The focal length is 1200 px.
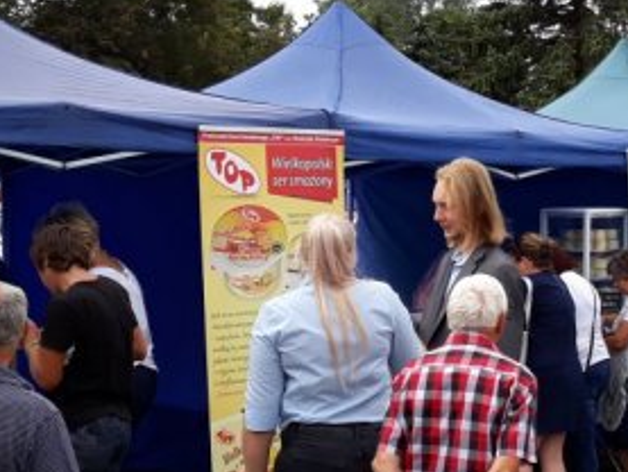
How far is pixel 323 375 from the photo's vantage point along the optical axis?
122 inches

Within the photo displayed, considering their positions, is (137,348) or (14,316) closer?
(14,316)

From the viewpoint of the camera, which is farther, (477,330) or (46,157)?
(46,157)

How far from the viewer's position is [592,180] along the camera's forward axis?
8.67 metres

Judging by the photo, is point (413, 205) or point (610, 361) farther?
point (413, 205)

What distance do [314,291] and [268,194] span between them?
84.7 inches

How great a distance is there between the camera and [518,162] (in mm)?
6640

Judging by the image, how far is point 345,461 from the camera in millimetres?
3067

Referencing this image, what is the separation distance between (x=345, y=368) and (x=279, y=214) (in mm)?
2285

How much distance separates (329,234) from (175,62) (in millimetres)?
30037

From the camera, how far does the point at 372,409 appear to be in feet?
10.2

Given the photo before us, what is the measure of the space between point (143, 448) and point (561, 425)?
2390 mm

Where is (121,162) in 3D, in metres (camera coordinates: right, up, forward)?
(-0.98, 0.38, 6.42)

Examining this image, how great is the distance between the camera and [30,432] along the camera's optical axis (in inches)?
99.7

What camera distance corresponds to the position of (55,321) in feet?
12.8

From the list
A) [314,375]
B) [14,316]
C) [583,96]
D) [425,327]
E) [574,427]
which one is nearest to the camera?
[14,316]

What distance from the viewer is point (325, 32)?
26.3ft

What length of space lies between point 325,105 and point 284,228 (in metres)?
1.63

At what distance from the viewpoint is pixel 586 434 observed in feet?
19.9

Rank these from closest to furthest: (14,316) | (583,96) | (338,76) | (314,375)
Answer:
(14,316) → (314,375) → (338,76) → (583,96)

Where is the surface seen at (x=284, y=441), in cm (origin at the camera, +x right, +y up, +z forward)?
(-7, -53, 315)

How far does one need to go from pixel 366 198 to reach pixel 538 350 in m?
3.27

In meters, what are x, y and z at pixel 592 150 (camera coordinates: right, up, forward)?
(1.67, 0.52, 7.08)
